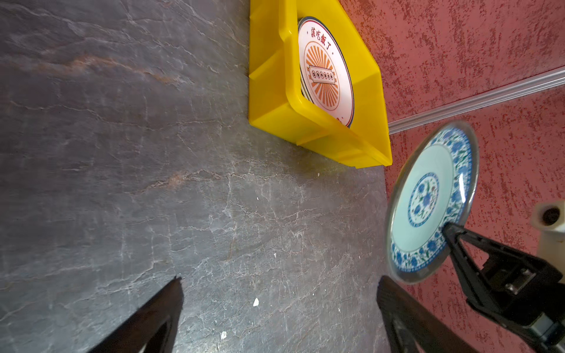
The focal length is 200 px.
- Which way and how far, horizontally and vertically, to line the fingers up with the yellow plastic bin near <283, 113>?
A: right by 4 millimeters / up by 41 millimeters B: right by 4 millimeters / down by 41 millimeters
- A
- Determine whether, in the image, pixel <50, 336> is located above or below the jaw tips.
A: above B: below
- B
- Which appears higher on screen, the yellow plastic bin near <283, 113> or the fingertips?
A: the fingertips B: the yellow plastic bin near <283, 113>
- B
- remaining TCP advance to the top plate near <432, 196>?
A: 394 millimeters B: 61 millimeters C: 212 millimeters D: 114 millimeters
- D
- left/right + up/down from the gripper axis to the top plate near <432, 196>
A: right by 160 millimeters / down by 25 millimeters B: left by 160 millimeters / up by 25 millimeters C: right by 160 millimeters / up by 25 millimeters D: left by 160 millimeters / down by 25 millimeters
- A
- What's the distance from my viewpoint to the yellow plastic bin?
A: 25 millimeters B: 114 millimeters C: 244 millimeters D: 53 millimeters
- C
